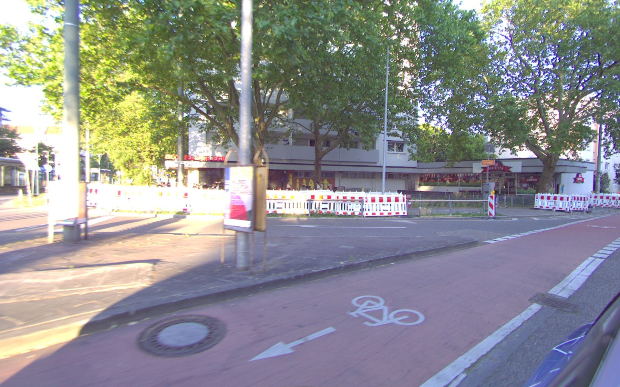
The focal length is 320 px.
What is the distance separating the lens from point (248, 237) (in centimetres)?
764

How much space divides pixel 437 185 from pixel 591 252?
31.8m

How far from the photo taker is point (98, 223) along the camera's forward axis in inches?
423

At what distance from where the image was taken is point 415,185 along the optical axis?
3772 cm

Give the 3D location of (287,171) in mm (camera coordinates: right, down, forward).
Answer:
(-1991, -1892, 34136)

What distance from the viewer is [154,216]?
551 inches

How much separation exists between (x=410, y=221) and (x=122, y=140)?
3455cm

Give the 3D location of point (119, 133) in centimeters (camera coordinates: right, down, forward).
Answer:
(-2247, -651, 3860)

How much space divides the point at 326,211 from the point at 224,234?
10701 mm

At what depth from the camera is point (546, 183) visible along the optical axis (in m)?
27.5

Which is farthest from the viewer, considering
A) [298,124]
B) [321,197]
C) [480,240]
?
[298,124]

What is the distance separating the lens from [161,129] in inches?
862

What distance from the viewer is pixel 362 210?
61.2 feet

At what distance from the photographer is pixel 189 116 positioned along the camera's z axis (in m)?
19.4

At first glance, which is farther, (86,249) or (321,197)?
(321,197)

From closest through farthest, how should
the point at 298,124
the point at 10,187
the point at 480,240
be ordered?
the point at 480,240
the point at 298,124
the point at 10,187

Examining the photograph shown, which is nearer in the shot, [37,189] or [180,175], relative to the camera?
[180,175]

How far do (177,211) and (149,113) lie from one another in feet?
35.7

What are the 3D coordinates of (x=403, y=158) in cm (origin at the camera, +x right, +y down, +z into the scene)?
(1155, -360, 3797)

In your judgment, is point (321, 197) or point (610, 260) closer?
point (610, 260)

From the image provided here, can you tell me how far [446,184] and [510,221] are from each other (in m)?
24.1

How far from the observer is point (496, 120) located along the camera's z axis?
2297 centimetres

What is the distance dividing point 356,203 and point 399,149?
21569 millimetres
